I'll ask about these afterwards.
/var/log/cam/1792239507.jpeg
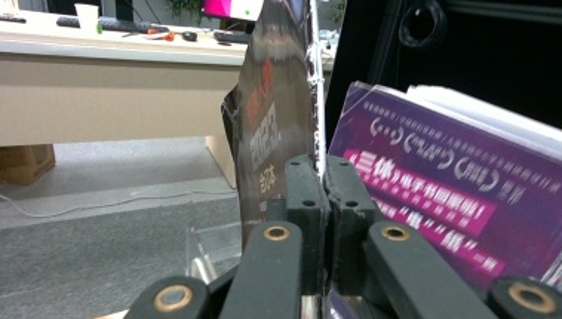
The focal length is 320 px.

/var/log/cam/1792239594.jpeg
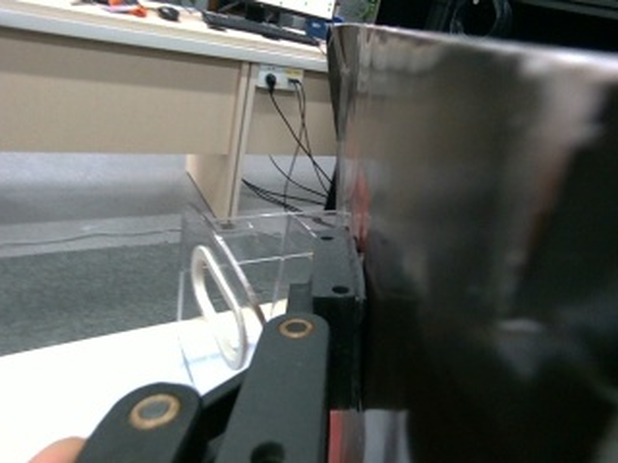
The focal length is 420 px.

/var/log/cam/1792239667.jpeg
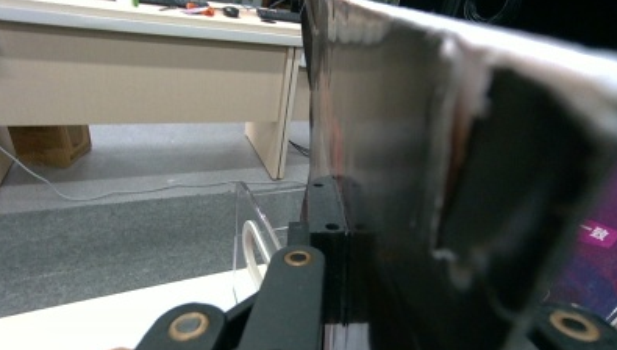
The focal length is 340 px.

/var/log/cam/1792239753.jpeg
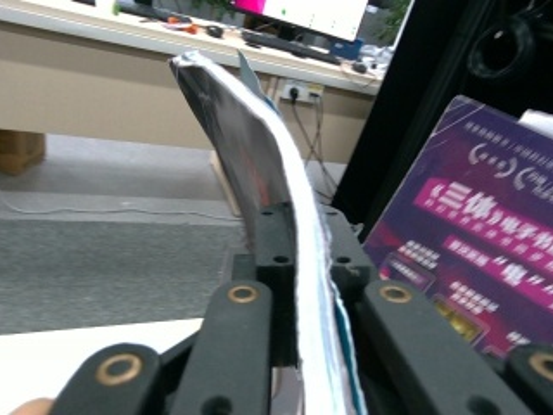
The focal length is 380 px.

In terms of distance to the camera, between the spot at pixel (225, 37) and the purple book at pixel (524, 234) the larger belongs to the spot at pixel (225, 37).
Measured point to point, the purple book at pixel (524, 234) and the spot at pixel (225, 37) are 4.8 feet apart.
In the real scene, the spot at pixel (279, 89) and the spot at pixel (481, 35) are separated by 2.3 feet, point to point.
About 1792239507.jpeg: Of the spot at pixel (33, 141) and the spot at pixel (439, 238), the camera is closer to the spot at pixel (439, 238).
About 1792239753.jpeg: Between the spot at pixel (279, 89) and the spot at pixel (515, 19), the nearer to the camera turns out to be the spot at pixel (515, 19).
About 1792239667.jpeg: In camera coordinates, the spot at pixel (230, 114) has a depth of 5.0 feet.
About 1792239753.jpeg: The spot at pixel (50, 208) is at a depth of 4.9 feet.
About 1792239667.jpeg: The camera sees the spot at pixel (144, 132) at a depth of 6.7 feet.
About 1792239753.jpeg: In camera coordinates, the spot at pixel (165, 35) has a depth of 4.1 feet.
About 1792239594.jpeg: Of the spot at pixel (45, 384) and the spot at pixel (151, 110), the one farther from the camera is the spot at pixel (151, 110).
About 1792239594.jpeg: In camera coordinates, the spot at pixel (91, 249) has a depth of 4.9 feet.
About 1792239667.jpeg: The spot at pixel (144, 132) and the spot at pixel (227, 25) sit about 3.4 feet from each other.
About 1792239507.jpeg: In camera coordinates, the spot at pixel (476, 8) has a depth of 3.4 feet.
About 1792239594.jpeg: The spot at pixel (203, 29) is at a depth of 4.5 feet.
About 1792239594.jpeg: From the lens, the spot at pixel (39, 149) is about 4.3 feet away.
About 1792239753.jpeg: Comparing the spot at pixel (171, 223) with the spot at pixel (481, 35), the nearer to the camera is the spot at pixel (481, 35).
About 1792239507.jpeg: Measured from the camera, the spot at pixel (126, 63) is 4.1 feet away.
